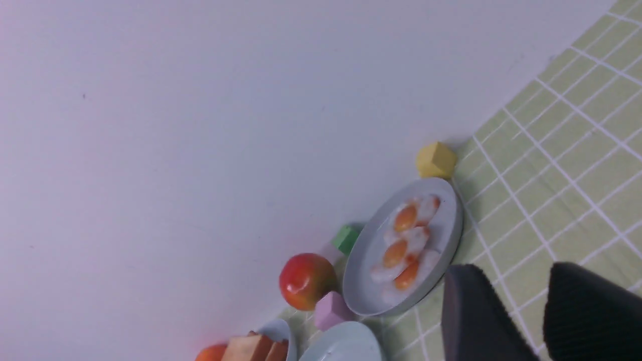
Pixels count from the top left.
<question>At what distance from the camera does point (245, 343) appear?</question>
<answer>666 millimeters</answer>
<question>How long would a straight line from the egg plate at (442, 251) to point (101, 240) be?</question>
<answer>481 millimeters</answer>
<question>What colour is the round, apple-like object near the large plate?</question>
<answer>It is mostly red.</answer>
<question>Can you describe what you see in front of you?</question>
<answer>I see a tilted view of a tiled surface beside a plain pale area, with several objects clustered along it. There is a grey plate holding white and orange pieces, a round red object, a few small coloured blocks and a smaller pale dish. Dark gripper fingers show at the bottom right.</answer>
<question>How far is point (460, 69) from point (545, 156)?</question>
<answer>153 millimeters</answer>
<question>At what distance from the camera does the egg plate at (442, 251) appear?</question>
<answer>477 millimeters</answer>
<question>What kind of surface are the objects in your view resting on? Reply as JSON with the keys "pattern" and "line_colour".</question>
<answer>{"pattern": "square tiles", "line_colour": "white"}</answer>
